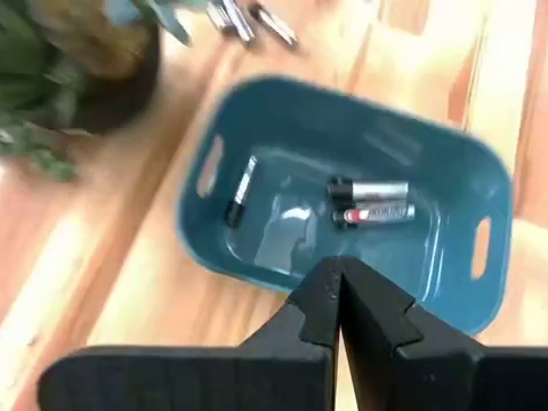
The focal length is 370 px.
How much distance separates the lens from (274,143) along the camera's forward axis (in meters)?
0.24

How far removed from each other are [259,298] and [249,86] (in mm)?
120

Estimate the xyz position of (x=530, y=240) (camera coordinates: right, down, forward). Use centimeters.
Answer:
(17.5, 2.4, 23.5)

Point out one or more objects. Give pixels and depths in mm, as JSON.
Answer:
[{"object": "teal tray", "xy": [477, 182], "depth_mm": 197}]

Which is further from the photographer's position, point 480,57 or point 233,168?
point 480,57

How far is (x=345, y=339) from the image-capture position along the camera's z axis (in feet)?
0.30

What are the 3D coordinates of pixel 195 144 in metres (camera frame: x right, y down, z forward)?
(-0.050, -0.039, 0.245)

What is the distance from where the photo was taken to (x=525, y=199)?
24.4cm

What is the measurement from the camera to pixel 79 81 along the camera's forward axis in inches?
6.51

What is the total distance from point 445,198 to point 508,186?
0.152 feet

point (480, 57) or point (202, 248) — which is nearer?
point (202, 248)

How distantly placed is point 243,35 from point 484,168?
0.19 m

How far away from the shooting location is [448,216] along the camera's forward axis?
0.23 m

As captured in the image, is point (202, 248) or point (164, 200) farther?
point (164, 200)

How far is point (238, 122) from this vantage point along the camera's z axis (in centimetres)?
21.0

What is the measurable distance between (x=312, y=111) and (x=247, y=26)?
0.11 meters

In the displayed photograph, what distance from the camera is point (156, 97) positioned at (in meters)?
0.25

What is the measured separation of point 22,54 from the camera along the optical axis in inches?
6.38
